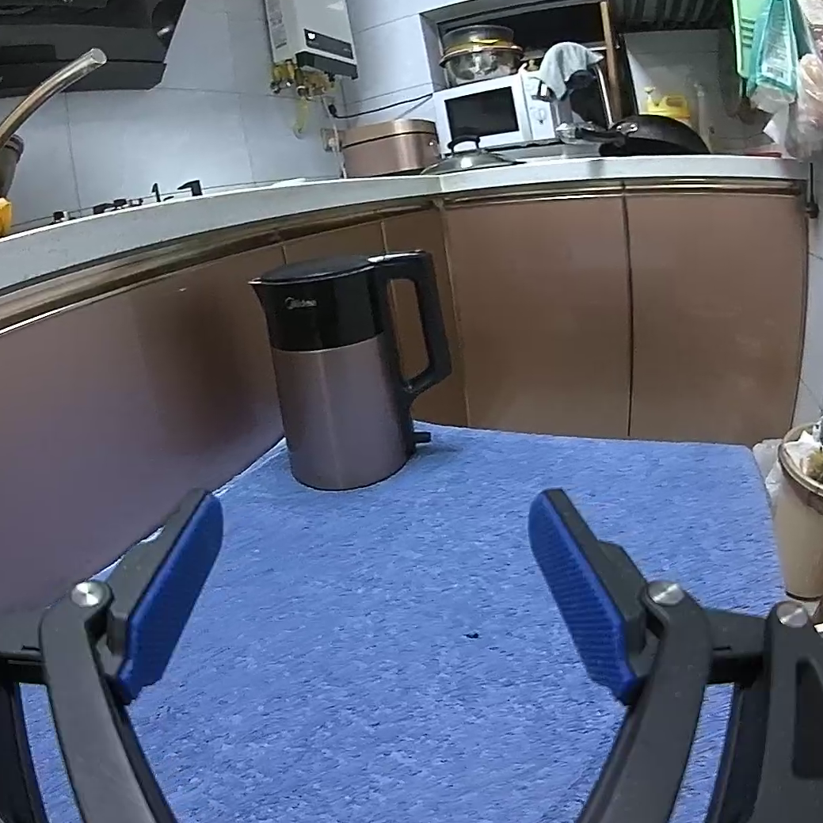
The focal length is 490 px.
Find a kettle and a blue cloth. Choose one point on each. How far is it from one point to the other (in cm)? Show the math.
Kettle: at (345, 399), depth ≈ 51.3 cm
Blue cloth: at (376, 686), depth ≈ 27.6 cm
Difference in the image plane ≈ 18.2 cm
Depth difference = 51.3 − 27.6 = 23.7 cm
Distance = √(difference in the image plane² + depth difference²) = √(18.2² + 23.7²) = 29.9 cm
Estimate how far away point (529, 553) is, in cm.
37.9
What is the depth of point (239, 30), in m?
1.237
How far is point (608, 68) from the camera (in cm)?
119.0
